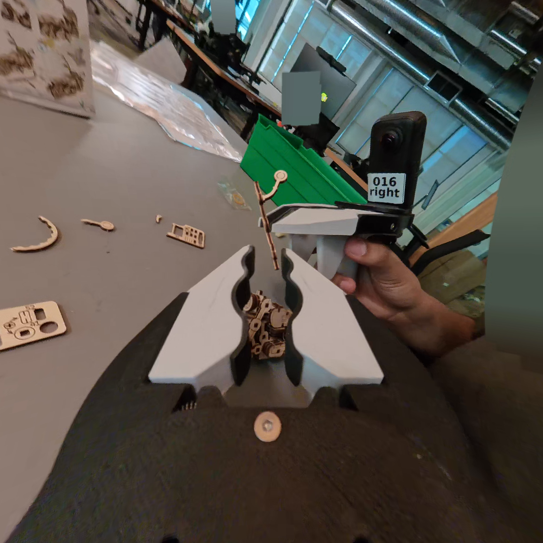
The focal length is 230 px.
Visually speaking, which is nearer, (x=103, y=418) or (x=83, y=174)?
(x=103, y=418)

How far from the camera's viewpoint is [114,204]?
212mm

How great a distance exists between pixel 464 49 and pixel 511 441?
5388mm

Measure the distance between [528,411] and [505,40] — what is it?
4.76 metres

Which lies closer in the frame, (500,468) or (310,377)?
(310,377)

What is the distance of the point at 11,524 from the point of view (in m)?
0.08

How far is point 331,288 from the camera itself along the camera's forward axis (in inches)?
3.87

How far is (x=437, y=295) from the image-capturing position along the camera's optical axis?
11.299 feet

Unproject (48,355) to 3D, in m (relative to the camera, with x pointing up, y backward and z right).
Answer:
(-0.044, -0.119, -0.116)

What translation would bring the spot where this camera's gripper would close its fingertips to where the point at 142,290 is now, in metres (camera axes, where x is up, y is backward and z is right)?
(-0.029, -0.021, -0.098)

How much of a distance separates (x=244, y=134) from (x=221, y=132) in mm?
2769

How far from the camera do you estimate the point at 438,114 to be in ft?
16.28

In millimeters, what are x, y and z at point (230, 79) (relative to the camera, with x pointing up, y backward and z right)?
(1554, -1843, -331)

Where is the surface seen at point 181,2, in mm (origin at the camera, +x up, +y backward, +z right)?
(3955, -3348, -1324)

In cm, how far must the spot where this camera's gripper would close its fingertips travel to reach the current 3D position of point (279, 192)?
33.3

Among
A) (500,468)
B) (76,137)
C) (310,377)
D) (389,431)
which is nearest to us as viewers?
(389,431)

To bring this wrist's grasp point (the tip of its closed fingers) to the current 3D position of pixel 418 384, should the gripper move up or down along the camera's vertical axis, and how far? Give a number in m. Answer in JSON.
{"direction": "down", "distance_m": 0.045}

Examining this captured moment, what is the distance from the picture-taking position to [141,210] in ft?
0.75

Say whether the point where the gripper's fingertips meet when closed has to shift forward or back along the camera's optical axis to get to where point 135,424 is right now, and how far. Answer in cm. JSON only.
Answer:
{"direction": "back", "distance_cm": 9.9}

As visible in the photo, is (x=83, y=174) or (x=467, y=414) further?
(x=83, y=174)

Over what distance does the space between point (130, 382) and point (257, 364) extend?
0.457ft

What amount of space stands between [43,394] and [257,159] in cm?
45.8

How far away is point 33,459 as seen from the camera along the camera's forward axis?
95 millimetres

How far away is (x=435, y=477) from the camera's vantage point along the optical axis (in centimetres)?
4.3

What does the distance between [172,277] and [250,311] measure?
0.259 feet

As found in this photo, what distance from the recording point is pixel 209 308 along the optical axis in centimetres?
8.7

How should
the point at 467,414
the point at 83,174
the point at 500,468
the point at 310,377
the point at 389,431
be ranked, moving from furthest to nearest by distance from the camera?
the point at 83,174, the point at 467,414, the point at 500,468, the point at 310,377, the point at 389,431
